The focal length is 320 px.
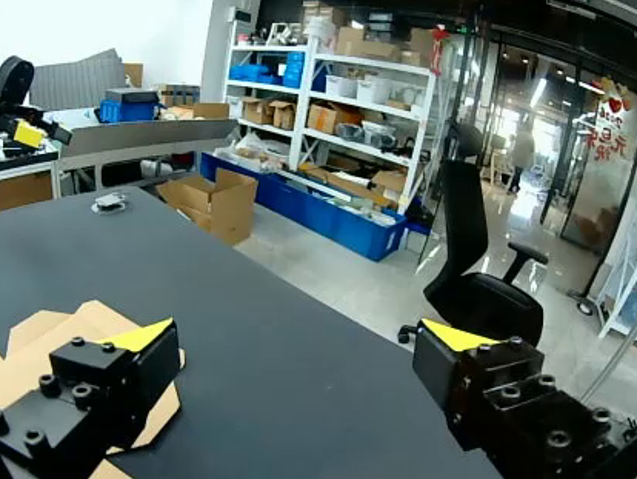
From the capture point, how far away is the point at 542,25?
2439mm

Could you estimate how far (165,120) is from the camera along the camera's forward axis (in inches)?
71.33

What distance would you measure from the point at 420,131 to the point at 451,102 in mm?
591

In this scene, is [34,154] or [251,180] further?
[251,180]

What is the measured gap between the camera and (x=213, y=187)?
2.32 m

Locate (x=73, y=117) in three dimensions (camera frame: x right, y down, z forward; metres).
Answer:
(-1.908, -0.914, 1.856)

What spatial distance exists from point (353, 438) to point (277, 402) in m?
0.10

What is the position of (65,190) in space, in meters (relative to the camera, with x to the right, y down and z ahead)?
(-1.940, -0.341, 1.913)

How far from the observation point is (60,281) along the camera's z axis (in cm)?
41.3

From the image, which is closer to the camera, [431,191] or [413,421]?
[413,421]

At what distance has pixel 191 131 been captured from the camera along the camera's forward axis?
2.09 meters

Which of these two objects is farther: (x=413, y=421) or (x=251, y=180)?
(x=251, y=180)

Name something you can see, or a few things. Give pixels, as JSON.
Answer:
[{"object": "flat box", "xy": [22, 347]}]

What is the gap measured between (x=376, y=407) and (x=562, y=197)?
4.66 meters

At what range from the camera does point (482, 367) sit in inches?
2.92

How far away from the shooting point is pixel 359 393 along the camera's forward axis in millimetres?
380

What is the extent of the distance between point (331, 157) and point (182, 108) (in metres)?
1.60

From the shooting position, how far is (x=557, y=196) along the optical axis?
3592mm
